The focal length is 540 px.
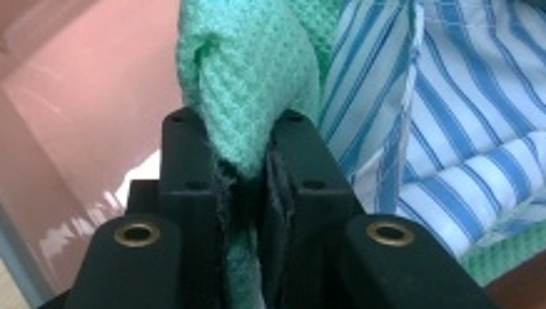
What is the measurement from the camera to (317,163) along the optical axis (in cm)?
9.1

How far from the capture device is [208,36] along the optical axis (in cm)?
9.5

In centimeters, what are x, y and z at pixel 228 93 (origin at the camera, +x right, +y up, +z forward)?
(-0.8, 1.1, 9.6)

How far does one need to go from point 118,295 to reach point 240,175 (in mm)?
39

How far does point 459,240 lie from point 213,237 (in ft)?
0.175

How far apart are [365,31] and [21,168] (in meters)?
0.147

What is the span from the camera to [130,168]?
24.6cm

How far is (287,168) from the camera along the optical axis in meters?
0.088

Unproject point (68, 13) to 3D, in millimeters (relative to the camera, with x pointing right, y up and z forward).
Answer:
(-107, 74, 271)

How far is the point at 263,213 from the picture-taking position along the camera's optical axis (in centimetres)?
9.7

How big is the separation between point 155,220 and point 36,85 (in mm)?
214

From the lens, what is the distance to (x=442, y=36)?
0.407ft

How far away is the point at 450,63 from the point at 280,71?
0.145ft

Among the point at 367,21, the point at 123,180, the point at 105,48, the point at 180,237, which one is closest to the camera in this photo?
the point at 180,237

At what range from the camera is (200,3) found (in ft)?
0.315

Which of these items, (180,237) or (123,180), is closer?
(180,237)

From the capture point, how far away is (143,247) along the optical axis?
7.1 centimetres

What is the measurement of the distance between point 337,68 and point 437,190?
36 millimetres

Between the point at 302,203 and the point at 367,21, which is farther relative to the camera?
the point at 367,21

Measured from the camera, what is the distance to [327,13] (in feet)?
0.425

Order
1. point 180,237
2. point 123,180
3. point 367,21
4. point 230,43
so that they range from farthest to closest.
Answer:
1. point 123,180
2. point 367,21
3. point 230,43
4. point 180,237

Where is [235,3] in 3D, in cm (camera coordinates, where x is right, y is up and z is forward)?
(-0.7, 2.7, 9.7)

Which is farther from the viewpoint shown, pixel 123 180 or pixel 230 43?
pixel 123 180
